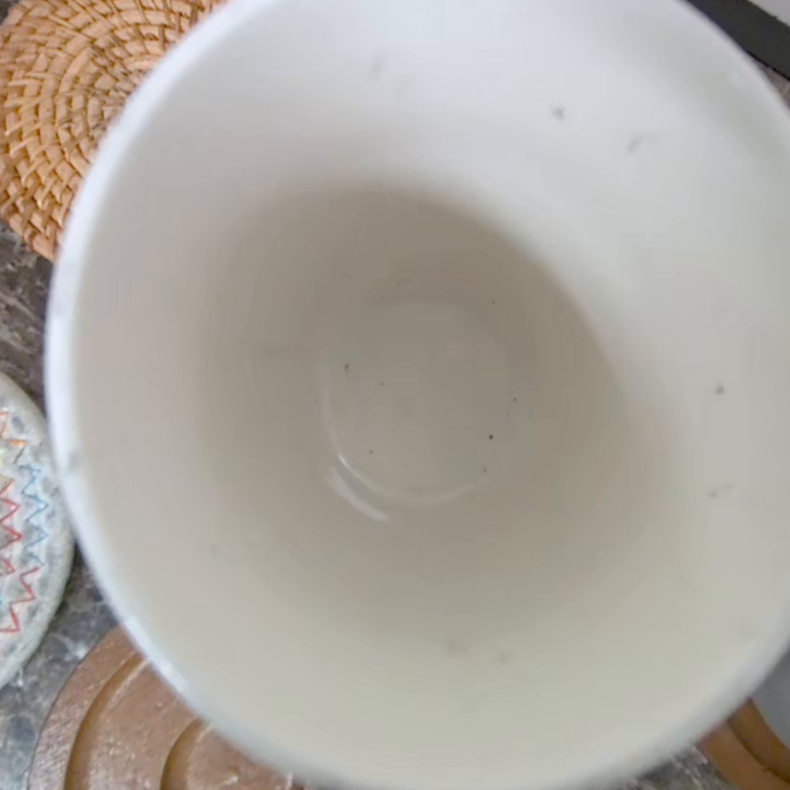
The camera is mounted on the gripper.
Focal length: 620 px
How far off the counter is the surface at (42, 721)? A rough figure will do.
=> ~0 cm
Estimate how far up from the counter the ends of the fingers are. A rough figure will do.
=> ~11 cm
